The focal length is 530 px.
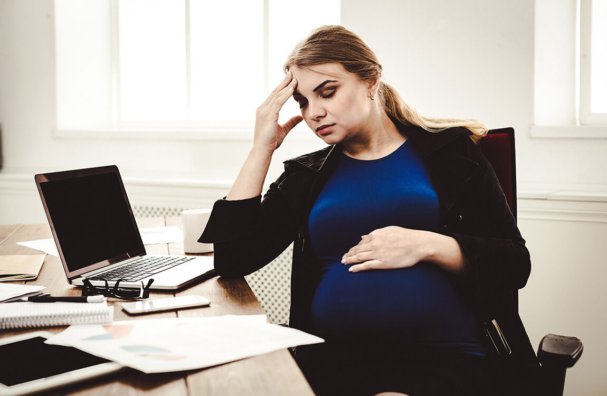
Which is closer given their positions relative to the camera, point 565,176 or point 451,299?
point 451,299

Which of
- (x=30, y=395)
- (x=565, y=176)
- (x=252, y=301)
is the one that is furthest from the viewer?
(x=565, y=176)

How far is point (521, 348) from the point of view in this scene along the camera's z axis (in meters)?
1.16

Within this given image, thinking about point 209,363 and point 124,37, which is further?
point 124,37

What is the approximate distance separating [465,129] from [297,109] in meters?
1.48

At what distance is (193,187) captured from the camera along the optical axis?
2549 mm

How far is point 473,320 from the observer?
1.19 m

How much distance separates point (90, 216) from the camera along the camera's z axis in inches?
47.6

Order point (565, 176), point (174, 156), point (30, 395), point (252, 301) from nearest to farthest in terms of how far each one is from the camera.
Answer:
point (30, 395)
point (252, 301)
point (565, 176)
point (174, 156)

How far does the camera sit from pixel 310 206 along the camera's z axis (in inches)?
53.4

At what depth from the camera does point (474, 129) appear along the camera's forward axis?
4.50 ft

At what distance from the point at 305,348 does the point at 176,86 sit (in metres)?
2.22

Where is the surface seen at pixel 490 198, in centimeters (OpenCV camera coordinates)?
(43, 0, 122)

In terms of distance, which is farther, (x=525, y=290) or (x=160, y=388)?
(x=525, y=290)

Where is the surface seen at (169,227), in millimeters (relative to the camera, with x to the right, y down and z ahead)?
(-454, 101, 1799)

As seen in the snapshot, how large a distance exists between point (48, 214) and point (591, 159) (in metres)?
1.74

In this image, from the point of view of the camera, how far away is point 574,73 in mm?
2037

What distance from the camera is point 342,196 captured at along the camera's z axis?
4.26 feet

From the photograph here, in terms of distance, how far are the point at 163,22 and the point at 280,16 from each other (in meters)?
0.75

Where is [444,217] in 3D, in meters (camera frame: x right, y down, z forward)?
(0.33, 0.05, 1.24)

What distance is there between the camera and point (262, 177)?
1362 millimetres

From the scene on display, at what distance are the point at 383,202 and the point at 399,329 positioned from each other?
0.97 ft

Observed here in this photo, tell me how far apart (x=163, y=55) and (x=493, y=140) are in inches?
88.8
